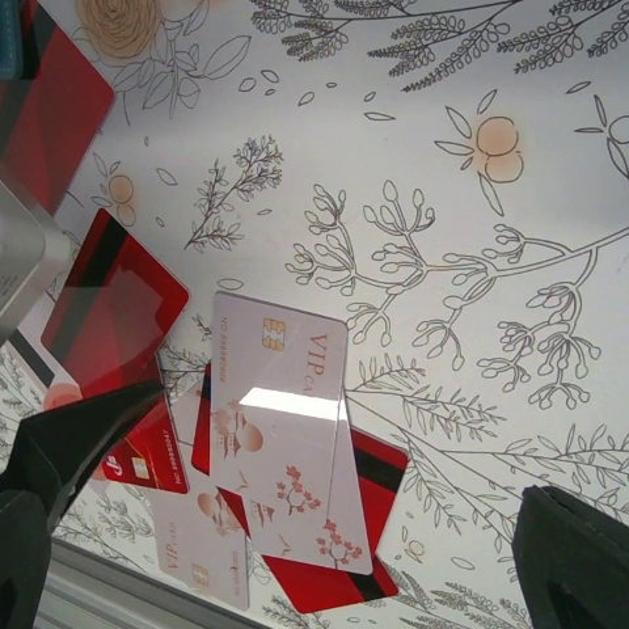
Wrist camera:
Operator: Left or right: which way must the jaws travel to line up with the white VIP card seen at [201, 533]?
Robot: left
Operator: Give the distance from the end effector fingertips to the red VIP card seen at [123, 298]. Report lengths in mm. Leave out the unit.
Robot: 163
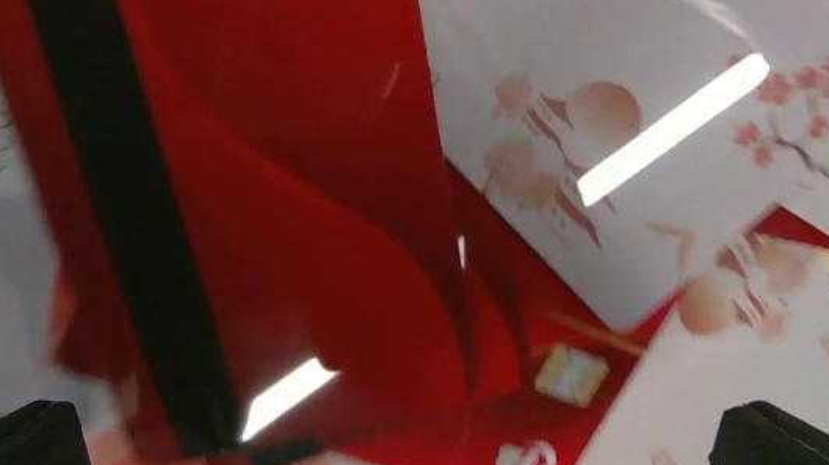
Operator: Left or right: which way must the jaws travel to line up with the pale pink VIP card seen at [759, 340]?
Robot: right
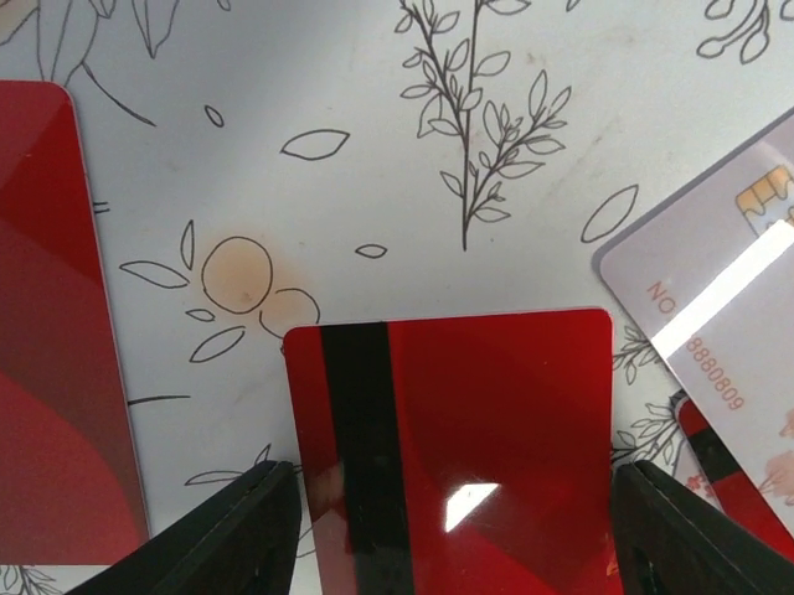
Operator: Left or right: which way must the jaws travel to line up with the red credit card seen at [742, 502]?
Robot: right
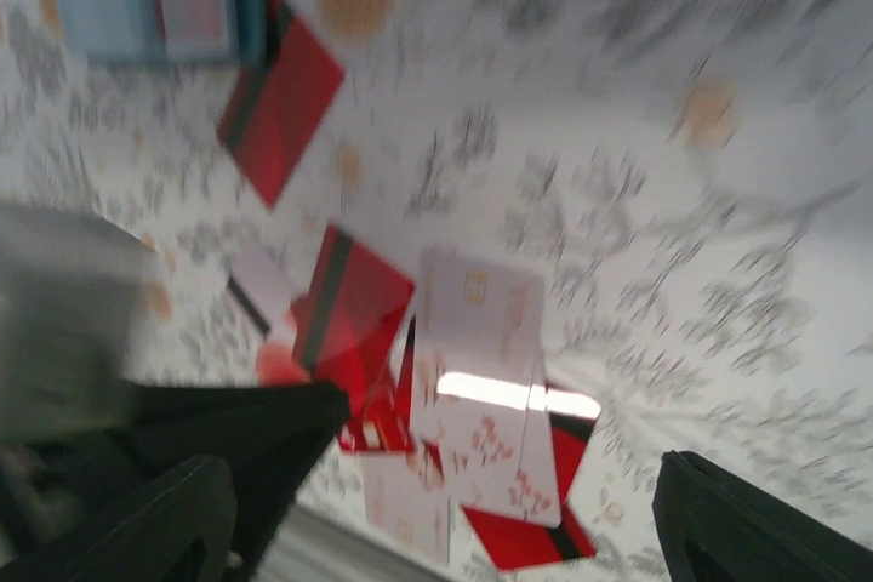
Operator: Left or right: which way must the jaws travel to line up with the white VIP card seen at [403, 479]?
Robot: left
